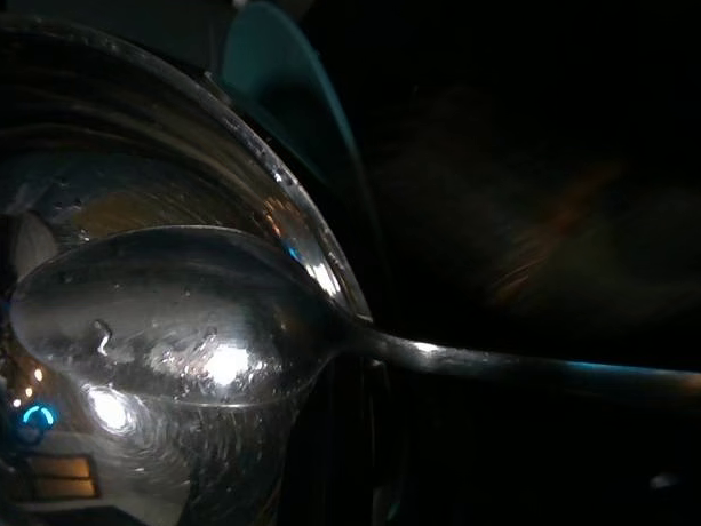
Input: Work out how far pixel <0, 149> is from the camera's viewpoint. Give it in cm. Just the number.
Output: 13.4
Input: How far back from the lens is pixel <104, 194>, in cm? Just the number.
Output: 14.1
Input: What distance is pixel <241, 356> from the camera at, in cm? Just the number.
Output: 12.2
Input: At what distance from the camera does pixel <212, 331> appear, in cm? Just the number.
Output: 12.4
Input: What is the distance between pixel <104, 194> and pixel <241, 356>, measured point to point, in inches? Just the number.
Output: 2.7
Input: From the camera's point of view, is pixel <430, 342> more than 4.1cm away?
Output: yes
